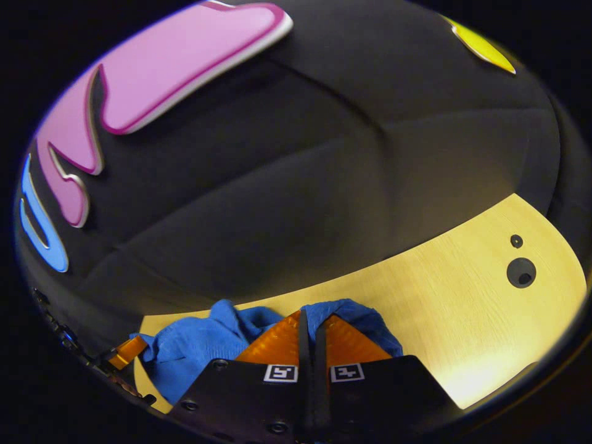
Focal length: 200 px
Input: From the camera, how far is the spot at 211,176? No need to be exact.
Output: Approx. 16 cm.
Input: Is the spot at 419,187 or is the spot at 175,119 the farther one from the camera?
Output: The spot at 419,187.
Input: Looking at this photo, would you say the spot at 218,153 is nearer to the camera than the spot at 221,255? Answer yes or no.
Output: Yes.
